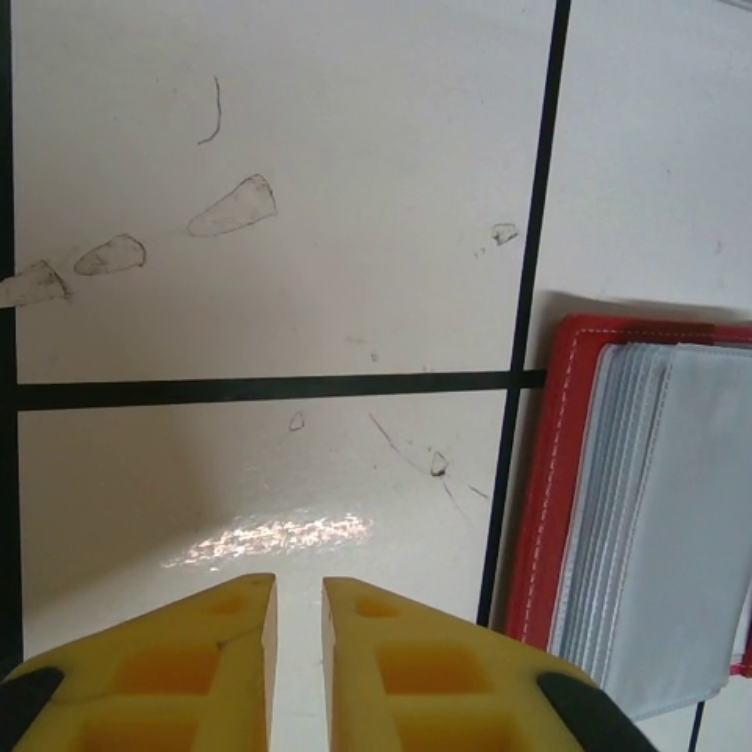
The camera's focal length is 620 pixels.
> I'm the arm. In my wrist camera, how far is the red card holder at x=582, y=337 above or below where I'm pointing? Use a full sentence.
Seen from the wrist camera, the red card holder at x=582, y=337 sits off the gripper axis vertically, at 2.3 cm up.
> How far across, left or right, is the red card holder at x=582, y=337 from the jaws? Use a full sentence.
I need to move sideways to line up with the red card holder at x=582, y=337, and the move is 5.9 cm to the right.
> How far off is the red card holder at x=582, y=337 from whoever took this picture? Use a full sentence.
The scene depth at the red card holder at x=582, y=337 is 12.9 cm.
